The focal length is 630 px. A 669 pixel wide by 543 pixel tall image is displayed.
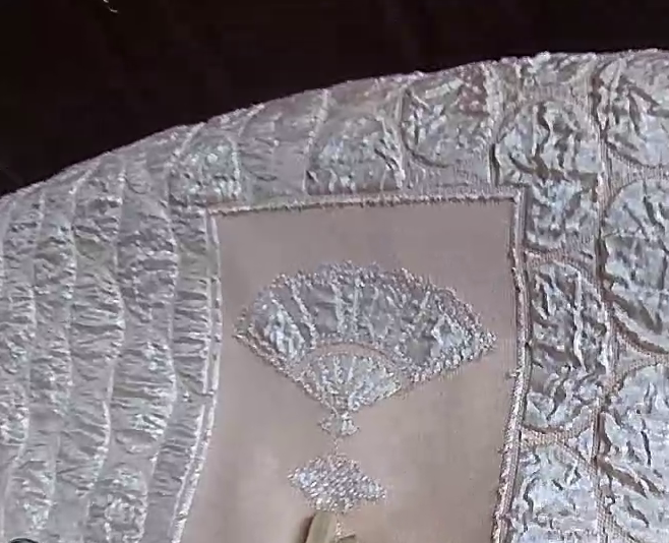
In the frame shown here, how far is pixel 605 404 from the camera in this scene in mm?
140

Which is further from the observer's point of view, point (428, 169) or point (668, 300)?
point (428, 169)

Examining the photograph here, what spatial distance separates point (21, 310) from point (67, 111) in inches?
30.84

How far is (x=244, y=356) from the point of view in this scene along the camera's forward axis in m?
0.198

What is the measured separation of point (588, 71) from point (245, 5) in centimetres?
68.6

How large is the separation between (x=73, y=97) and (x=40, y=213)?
0.741 m

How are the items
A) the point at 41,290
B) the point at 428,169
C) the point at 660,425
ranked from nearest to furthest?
the point at 660,425
the point at 428,169
the point at 41,290

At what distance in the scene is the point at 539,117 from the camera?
0.538 ft

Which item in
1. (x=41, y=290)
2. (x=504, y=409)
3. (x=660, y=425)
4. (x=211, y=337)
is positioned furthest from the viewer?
(x=41, y=290)

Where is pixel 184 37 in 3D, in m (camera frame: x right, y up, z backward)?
(-0.202, 0.335, -0.806)

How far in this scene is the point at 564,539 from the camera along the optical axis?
12.7 cm

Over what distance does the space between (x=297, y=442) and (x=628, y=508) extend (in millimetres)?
94

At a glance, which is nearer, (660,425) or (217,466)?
(660,425)

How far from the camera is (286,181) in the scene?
20.1cm

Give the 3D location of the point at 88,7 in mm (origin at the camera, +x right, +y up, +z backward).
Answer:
(-333, 394, -777)

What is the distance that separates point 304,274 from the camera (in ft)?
0.634

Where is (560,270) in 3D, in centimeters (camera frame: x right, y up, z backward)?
(5.8, 0.2, -15.5)

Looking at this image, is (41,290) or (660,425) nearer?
(660,425)

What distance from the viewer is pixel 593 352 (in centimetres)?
14.6

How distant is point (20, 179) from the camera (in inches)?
41.55

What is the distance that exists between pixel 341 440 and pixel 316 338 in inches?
1.29

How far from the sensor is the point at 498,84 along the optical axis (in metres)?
0.176

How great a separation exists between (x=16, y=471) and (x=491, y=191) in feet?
0.691
